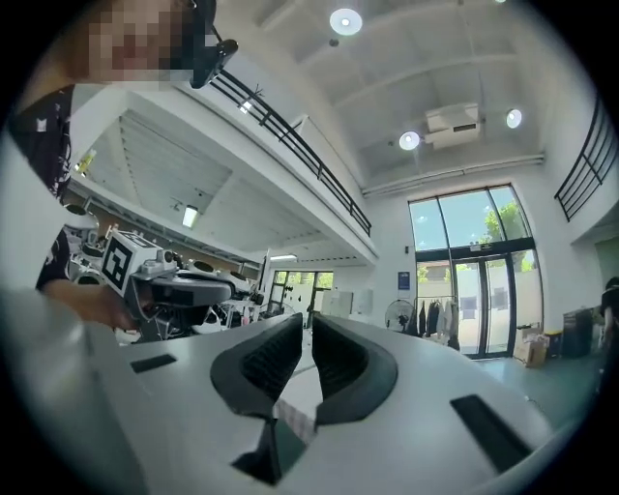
Q: What's the distance to point x=342, y=268 from the camera position?
A: Approx. 4.65 metres
Q: Could you estimate how far point x=397, y=292 is from the camera?
A: Approx. 3.40 metres
Q: Estimate depth: point x=413, y=252.
A: Approx. 3.53 metres
Q: 2 metres: is point x=345, y=180 farther than that from the camera? (yes/no)
A: Yes
Q: Please tell me the depth of point x=182, y=166 as seen from the camera.
A: Approx. 1.57 metres
Q: Say the depth of point x=368, y=128.
A: Approx. 3.34 metres
